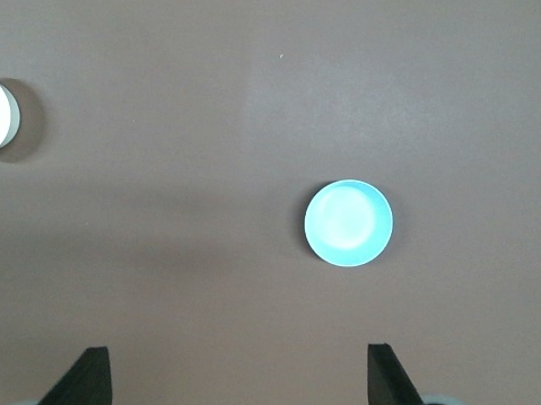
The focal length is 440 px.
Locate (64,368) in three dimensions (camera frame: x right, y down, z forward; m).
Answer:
(-0.314, 0.254, 0.667)

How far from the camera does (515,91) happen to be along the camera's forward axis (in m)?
0.609

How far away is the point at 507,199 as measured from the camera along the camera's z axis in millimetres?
629

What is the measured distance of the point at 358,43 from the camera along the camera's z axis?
60.2 centimetres

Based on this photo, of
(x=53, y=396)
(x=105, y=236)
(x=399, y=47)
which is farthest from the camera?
(x=105, y=236)

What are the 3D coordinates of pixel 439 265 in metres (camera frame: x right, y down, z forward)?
(0.248, 0.093, 0.643)

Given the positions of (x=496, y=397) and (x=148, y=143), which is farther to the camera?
(x=496, y=397)

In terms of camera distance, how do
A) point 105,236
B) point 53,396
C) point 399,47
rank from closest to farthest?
point 53,396 → point 399,47 → point 105,236

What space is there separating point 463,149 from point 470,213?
94 mm

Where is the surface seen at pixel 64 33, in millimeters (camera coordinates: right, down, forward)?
(-289, -239, 604)

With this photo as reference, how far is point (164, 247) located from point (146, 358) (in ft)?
0.573

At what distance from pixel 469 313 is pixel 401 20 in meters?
0.435

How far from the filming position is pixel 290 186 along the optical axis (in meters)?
0.630

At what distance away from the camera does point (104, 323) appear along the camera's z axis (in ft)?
2.157

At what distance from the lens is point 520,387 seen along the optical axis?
66.5 centimetres

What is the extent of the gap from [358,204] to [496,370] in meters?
0.333

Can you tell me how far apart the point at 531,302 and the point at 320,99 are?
0.434m

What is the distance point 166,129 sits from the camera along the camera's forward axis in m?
0.620

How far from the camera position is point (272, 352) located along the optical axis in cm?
66.1

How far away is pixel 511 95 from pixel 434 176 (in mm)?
155

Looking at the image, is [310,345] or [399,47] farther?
[310,345]

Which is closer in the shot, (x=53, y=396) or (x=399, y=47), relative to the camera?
(x=53, y=396)

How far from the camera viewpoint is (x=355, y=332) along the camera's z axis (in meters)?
0.657
